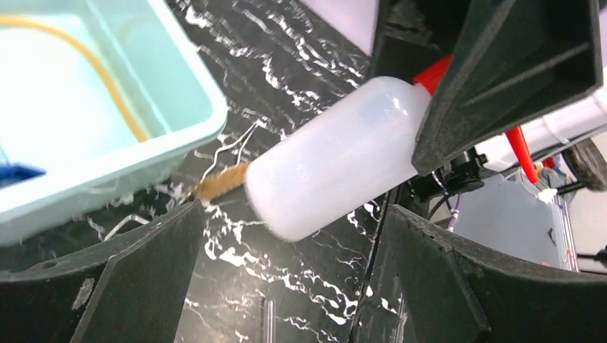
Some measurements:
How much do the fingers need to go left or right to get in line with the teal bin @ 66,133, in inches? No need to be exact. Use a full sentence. The left/right gap between the gripper fingers and the teal bin @ 66,133 measures 10 in left.
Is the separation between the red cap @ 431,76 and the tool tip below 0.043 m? nope
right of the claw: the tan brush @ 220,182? nope
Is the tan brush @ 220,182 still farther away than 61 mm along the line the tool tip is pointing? yep
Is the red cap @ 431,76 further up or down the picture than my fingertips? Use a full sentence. In the picture, the red cap @ 431,76 appears further up.
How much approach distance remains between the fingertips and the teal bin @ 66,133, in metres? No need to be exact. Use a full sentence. To be level with the teal bin @ 66,133, the gripper must still advance 0.16 m.
